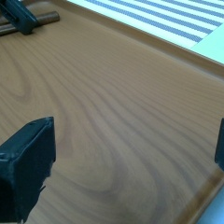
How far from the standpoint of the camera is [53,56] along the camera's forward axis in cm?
23.5

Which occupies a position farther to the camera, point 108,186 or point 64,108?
point 64,108

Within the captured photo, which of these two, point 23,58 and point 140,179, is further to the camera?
point 23,58

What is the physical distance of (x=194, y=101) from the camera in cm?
16.6

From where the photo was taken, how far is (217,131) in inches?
5.75

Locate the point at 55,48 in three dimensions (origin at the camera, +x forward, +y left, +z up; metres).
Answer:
(0.245, 0.068, 0.077)

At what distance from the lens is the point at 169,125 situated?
0.506 ft

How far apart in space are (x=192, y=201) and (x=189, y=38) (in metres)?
0.184

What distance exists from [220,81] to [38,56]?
0.196 meters

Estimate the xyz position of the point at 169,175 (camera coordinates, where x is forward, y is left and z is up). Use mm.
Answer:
(129, -37, -41)

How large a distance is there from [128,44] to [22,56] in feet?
0.413

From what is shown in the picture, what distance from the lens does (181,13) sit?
0.275 m

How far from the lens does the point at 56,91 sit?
7.67 inches

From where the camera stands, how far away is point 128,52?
0.728 ft

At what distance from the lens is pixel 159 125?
15.5 cm

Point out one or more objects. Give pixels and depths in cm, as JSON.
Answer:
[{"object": "tray", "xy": [104, 93], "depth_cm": 18.5}]

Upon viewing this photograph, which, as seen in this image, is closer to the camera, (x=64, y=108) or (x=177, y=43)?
(x=64, y=108)

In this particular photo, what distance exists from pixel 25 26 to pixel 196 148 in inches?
9.96
